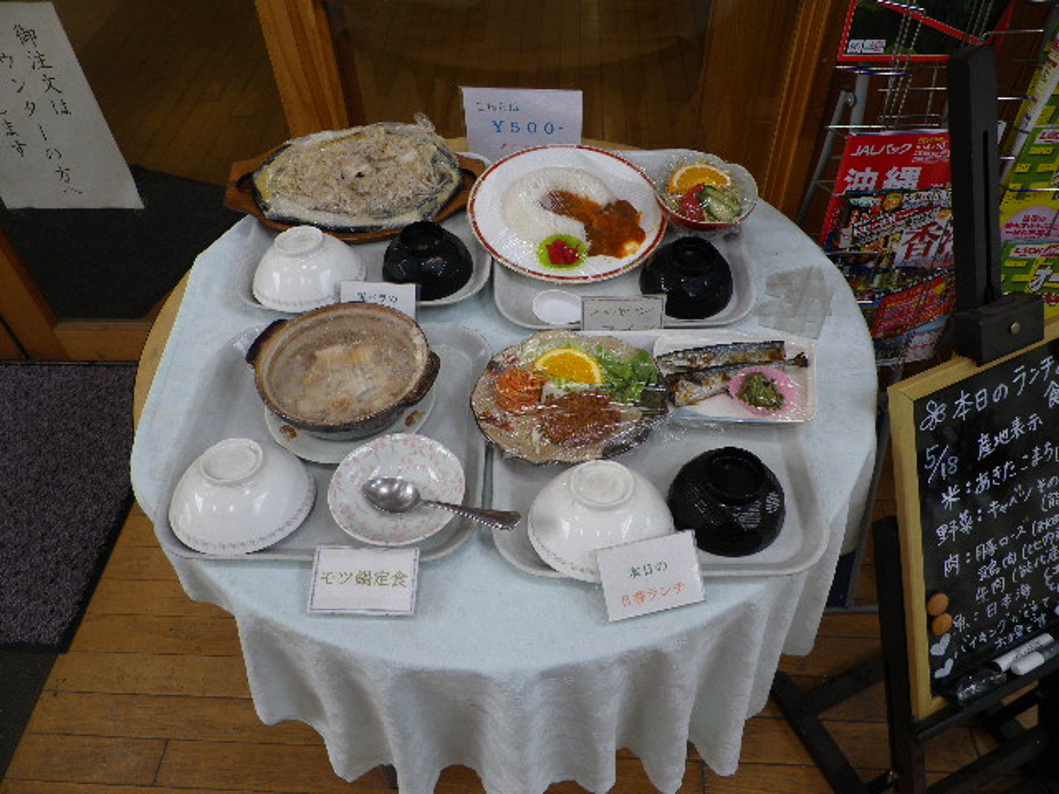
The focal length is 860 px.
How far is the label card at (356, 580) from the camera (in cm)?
81.5
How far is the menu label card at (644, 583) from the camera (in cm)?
78.9
